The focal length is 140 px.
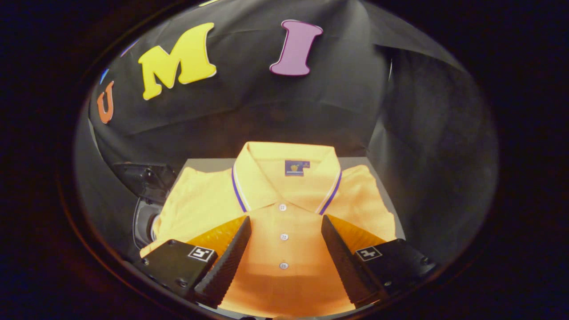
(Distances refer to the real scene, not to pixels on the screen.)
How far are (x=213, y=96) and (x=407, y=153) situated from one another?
2.365 ft

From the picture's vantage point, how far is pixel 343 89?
0.433 m

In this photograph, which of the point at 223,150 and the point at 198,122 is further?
the point at 223,150

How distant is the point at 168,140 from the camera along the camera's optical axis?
1.669ft

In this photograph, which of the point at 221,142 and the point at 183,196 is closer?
the point at 183,196

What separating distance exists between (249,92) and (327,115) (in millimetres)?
317

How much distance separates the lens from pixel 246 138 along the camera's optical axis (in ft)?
2.030

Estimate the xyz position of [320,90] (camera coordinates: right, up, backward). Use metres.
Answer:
(0.117, 0.303, -0.460)

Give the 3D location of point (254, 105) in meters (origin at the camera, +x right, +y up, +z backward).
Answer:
(-0.132, 0.248, -0.497)

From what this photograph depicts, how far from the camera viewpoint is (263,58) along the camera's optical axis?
0.349 meters

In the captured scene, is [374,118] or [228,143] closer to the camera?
[374,118]

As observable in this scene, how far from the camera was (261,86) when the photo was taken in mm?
440

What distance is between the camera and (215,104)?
45.4cm

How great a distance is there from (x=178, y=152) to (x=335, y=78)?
2.670 feet

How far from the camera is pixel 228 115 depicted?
0.506m

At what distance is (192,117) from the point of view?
18.18 inches

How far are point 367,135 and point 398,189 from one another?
10.89 inches
